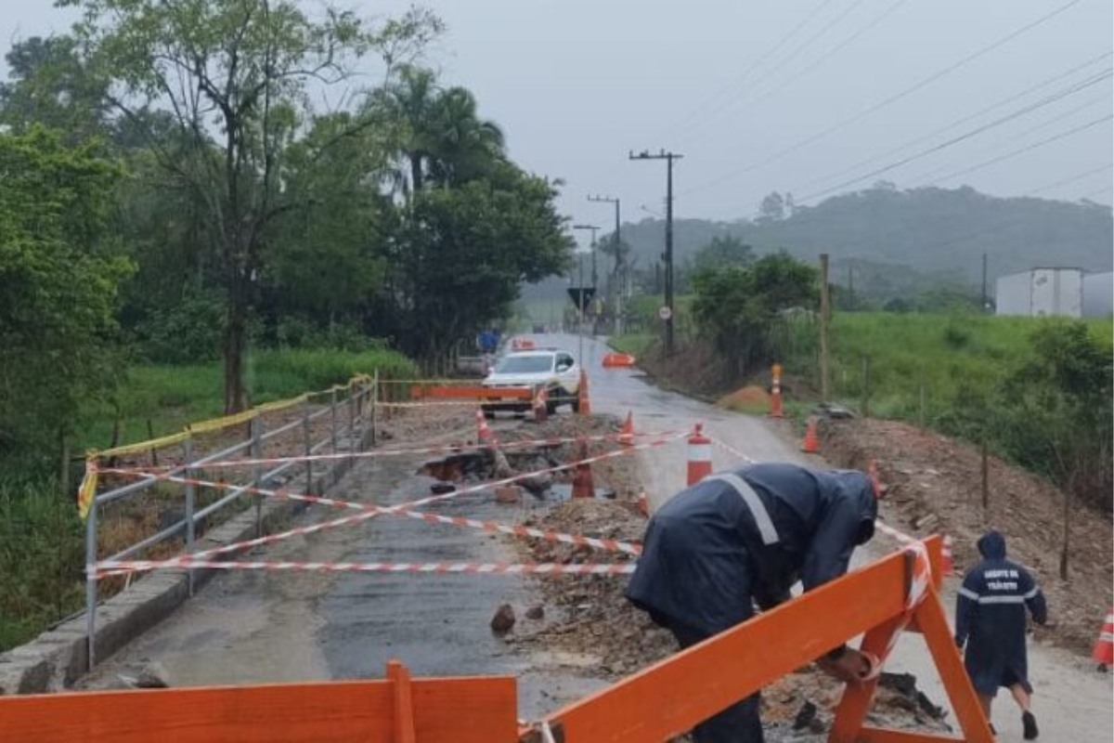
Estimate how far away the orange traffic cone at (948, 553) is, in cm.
1337.1
